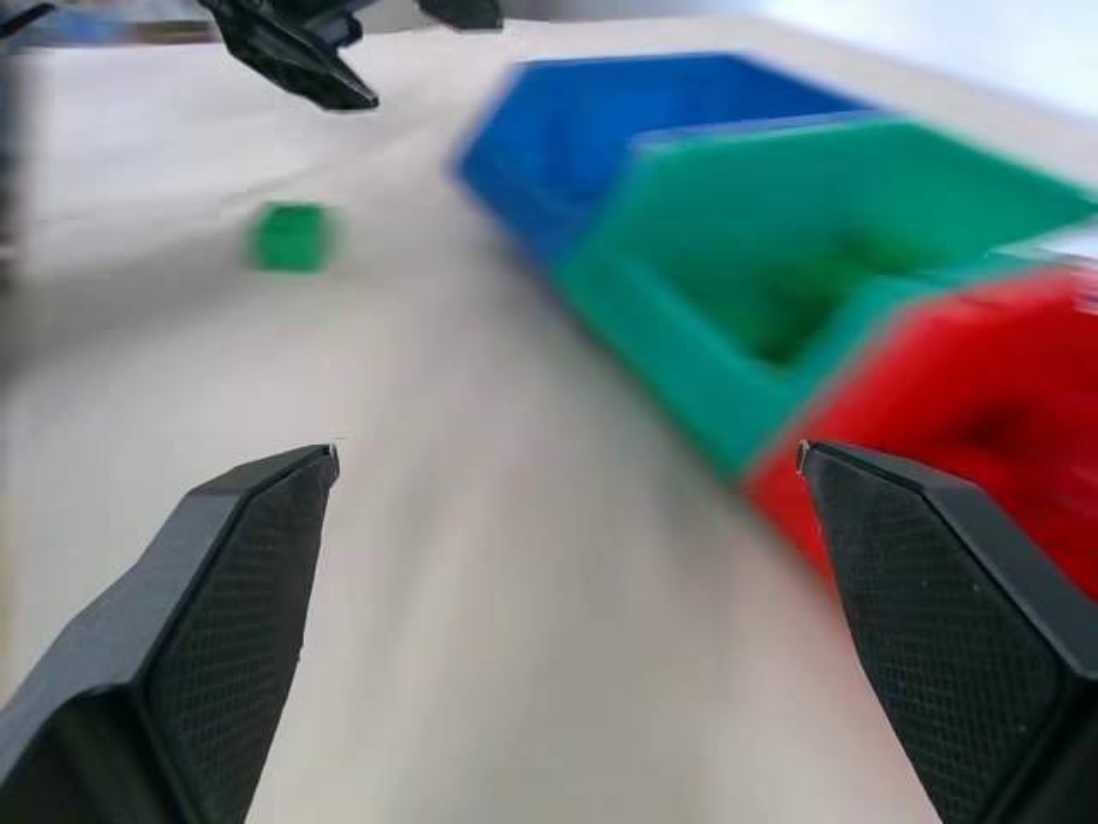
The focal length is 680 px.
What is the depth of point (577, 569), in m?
0.199
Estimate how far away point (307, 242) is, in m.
0.305
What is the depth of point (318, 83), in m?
0.297
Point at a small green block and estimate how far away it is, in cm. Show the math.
Pixel: (292, 241)
Endpoints: (254, 237), (331, 237)
Size in pixels = 331 - 254 = 77 px
Real size: about 3.4 cm
Depth = focal length * real size / size in pixels = 680 * 3.4 / 77 = 30.0 cm
